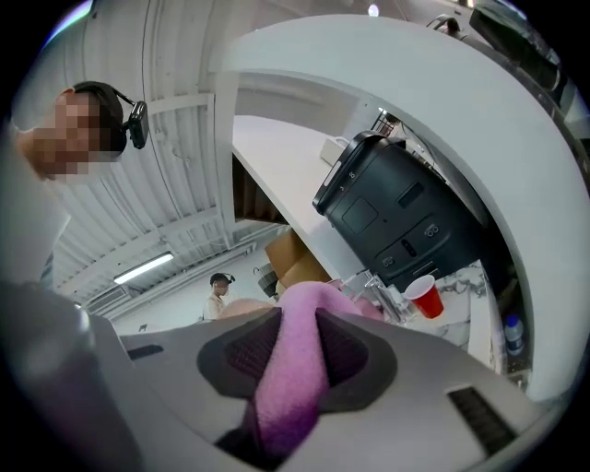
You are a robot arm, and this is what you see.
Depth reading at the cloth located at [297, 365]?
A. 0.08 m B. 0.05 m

A

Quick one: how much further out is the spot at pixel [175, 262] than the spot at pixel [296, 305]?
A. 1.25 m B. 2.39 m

B

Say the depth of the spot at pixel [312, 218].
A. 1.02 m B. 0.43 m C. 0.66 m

A

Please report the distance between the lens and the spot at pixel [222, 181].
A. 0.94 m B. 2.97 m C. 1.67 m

C

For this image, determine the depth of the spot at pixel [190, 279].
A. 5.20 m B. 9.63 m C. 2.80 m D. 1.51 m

C

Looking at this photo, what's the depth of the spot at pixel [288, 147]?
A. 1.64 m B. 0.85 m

A

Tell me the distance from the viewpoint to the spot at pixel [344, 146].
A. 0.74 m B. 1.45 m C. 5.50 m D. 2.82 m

B

